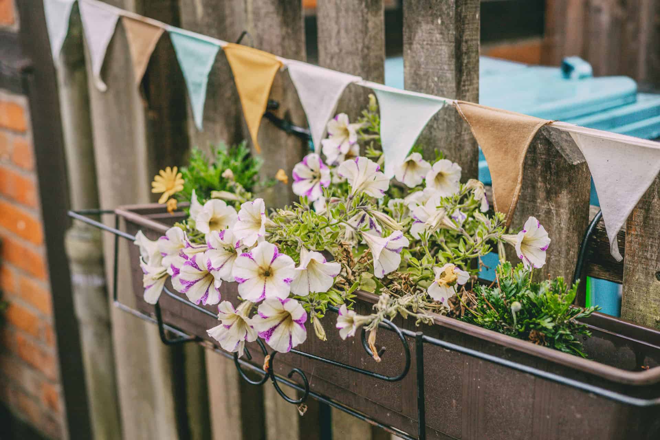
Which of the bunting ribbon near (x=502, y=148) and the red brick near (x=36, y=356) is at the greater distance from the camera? The more distant is the red brick.
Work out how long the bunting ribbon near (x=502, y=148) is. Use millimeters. Around 124mm, longest side.
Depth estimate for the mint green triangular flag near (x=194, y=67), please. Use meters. 1.447m or so.
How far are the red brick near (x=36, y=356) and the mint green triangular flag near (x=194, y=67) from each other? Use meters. 1.033m
